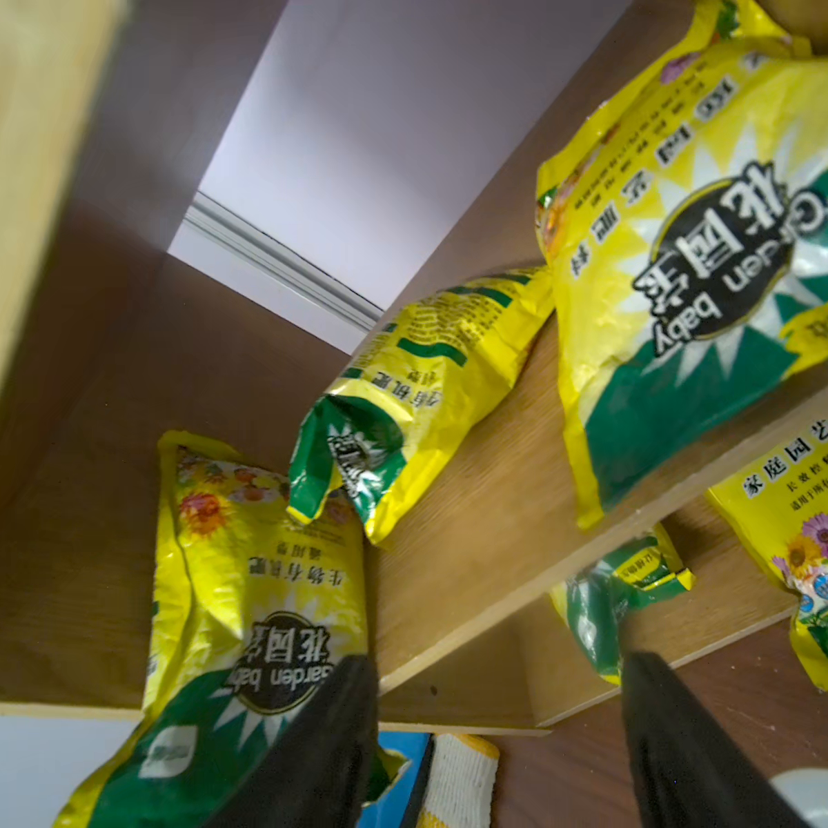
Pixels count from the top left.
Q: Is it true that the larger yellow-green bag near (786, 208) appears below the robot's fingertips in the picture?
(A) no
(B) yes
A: (A)
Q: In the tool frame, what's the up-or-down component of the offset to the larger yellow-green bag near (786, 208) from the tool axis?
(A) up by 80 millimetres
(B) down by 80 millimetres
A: (A)
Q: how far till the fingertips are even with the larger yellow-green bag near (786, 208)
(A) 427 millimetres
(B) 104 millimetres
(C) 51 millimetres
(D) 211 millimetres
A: (C)
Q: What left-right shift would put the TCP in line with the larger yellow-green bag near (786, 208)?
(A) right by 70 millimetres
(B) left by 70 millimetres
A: (A)
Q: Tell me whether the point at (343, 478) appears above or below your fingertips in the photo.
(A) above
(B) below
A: (A)
